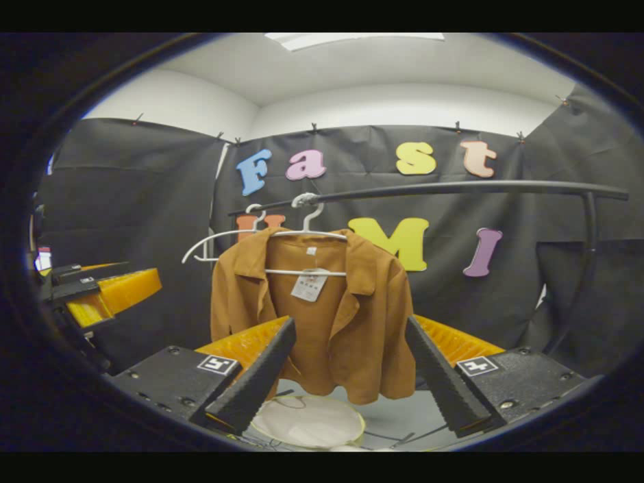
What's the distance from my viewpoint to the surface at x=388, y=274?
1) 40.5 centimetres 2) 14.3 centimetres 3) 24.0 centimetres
1
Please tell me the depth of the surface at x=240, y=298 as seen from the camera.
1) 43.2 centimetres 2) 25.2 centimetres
1
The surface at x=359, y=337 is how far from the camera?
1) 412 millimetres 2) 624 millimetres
1
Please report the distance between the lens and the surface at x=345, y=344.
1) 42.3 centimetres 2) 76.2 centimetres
1
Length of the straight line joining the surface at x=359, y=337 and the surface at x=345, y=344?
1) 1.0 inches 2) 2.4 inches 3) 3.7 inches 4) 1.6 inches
4
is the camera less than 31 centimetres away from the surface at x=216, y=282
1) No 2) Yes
1
